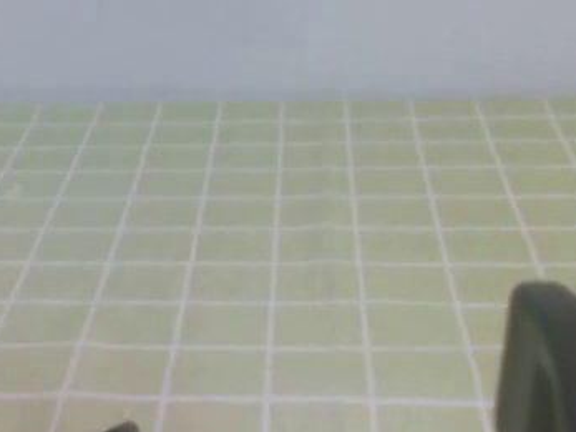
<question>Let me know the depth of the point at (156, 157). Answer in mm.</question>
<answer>About 706 millimeters from the camera.</answer>
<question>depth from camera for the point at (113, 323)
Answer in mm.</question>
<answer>It's roughly 532 millimeters from the lens.</answer>
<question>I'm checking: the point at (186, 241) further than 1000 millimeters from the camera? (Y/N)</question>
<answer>N</answer>
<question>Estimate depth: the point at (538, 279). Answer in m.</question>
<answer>Approximately 0.569 meters.</answer>
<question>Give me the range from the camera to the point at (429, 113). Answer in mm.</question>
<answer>About 759 millimeters.</answer>
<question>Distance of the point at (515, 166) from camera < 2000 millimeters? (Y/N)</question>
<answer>Y</answer>
